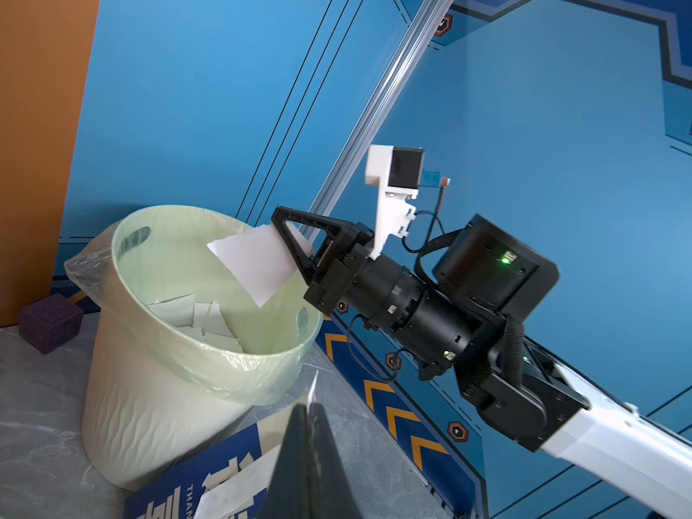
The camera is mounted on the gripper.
Query: Is the bin at 154,373 more than 50 cm from where the picture was taken? (Y/N)
Result: N
Query: The surface at 402,327 is how far from the camera? A rough figure will do.
Result: 26 cm
Query: Report the depth value at the surface at 609,401. A rough figure will do.
Result: 28 cm
Query: Now find how far the surface at 609,401 is from the bin at 154,373. A rough figure will do.
Result: 41 cm
Query: Which of the two, the surface at 549,102 or the surface at 73,61, is further from the camera?
Result: the surface at 549,102
Query: If I'm looking through this camera, how far away is the surface at 493,97? A rough figure will do.
Result: 66 cm
